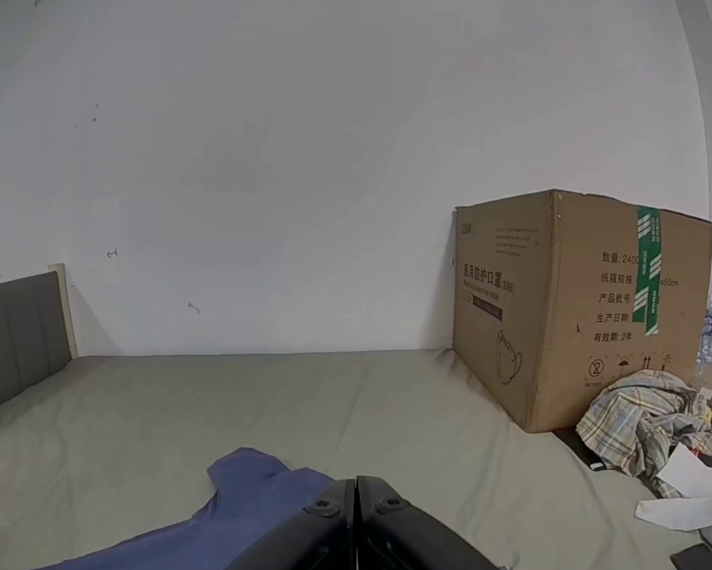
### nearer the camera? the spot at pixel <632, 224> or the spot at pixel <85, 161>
The spot at pixel <632, 224>.

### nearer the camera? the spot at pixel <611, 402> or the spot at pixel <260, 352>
The spot at pixel <611, 402>.

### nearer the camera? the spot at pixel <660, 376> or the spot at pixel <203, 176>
The spot at pixel <660, 376>.

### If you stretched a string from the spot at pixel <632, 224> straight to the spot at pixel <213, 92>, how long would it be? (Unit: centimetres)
129.4 cm.

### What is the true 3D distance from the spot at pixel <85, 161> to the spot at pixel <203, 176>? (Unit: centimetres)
54.4 cm.

